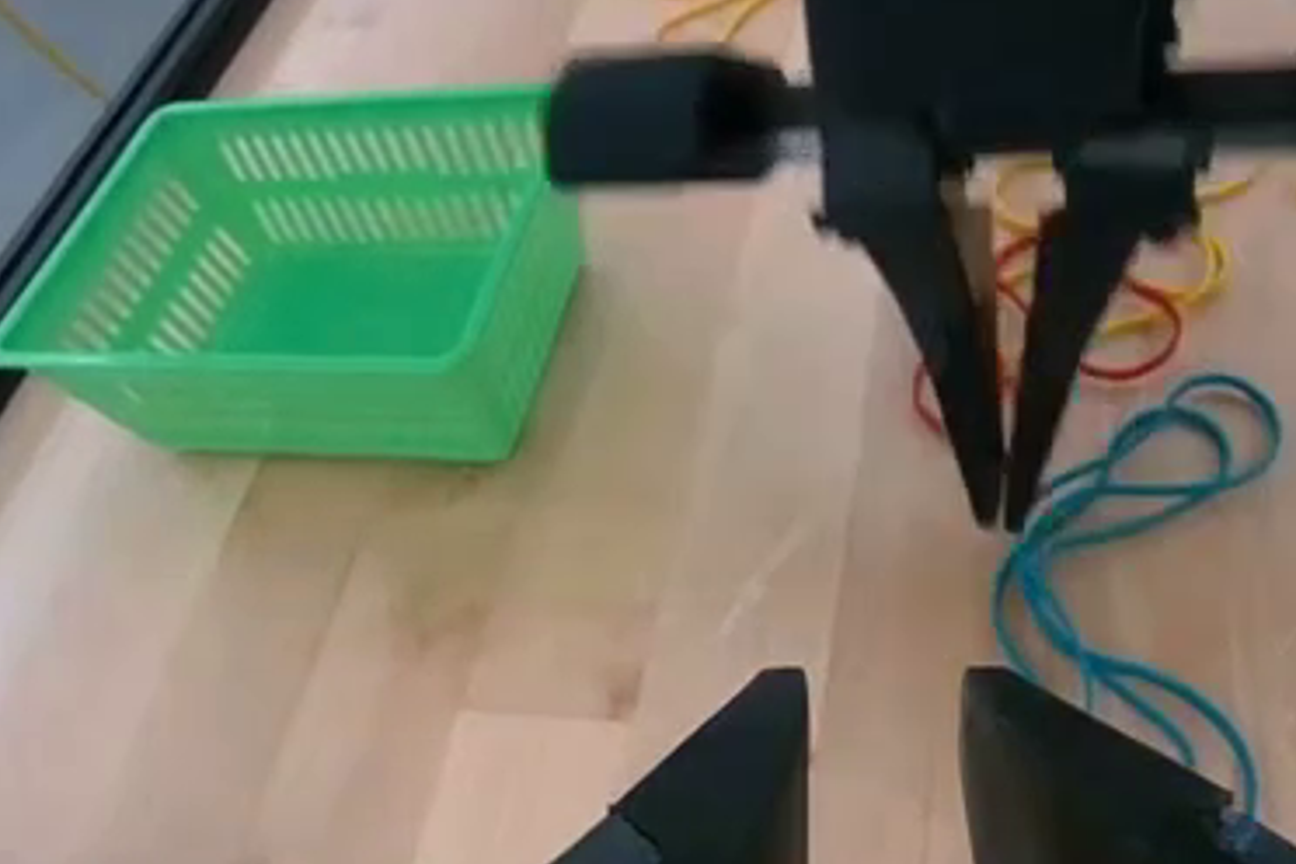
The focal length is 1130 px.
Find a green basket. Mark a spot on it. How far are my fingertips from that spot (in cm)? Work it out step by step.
Where the fingertips would meet: pixel (887, 738), depth ≈ 11.0 cm
Green basket: pixel (297, 297), depth ≈ 38.7 cm
Ahead = object depth - fingertip depth = 38.7 - 11.0 = 27.7 cm
Right of the fingertips ≈ -17.7 cm
Down from the fingertips ≈ -10.2 cm
Distance = √(ahead² + right² + down²) = √(27.7² + (-17.7)² + (-10.2)²) = 34.4 cm
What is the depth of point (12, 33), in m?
2.353
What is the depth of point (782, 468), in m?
0.313
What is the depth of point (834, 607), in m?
0.286
